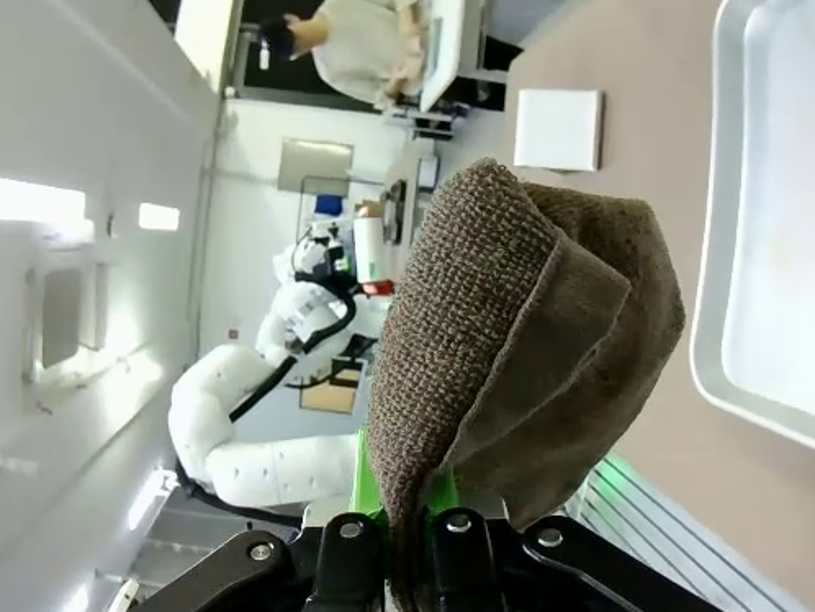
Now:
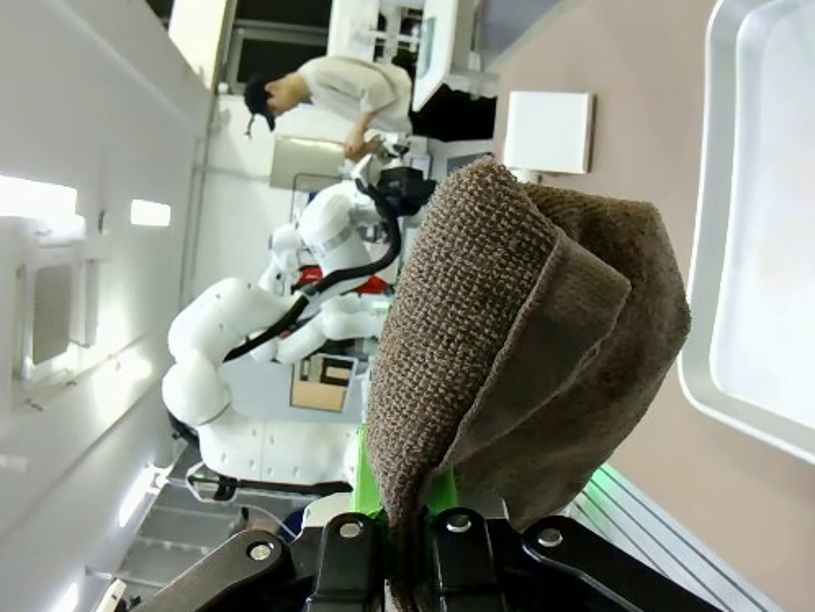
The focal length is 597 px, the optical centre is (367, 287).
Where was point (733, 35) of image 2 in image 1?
[741, 30]
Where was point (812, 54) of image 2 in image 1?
out of view
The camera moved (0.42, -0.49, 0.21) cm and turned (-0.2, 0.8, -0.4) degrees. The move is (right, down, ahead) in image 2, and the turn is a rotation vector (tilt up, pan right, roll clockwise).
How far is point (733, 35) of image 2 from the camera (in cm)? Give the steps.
Match in image 1: (741, 30)
Lens distortion: too large to triangulate
Depth ~ 40.5 cm
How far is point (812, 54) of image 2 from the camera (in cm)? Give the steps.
Match in image 1: out of view, so can't triangulate
Depth ~ 33.3 cm
